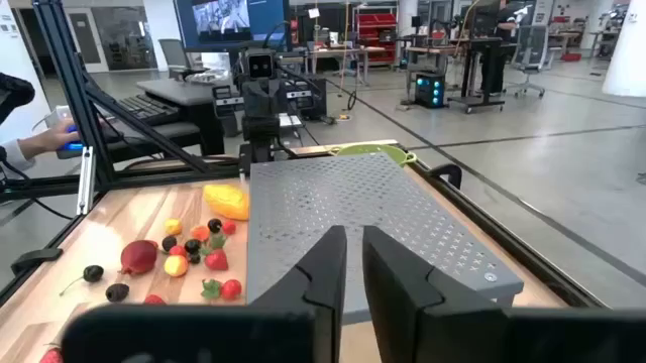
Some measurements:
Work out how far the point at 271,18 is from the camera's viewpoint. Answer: The depth is 41.8 inches.
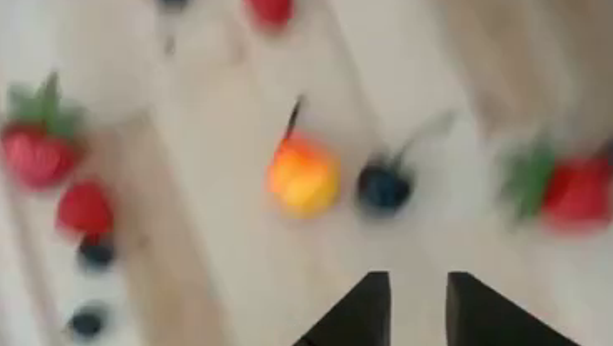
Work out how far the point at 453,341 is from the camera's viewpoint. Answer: The depth is 3.7 inches.
